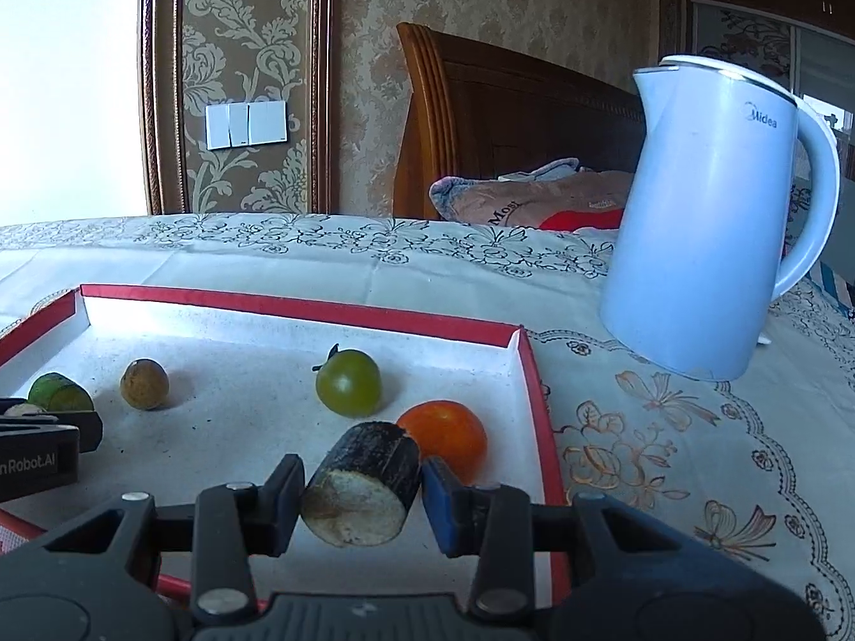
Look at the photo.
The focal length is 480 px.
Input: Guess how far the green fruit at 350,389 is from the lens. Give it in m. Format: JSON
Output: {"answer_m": 0.233}
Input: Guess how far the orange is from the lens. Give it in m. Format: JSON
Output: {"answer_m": 0.197}
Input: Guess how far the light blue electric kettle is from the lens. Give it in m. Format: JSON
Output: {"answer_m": 0.273}
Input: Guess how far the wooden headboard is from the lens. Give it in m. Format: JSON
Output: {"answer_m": 1.155}
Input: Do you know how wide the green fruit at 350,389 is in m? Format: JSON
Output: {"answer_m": 0.034}
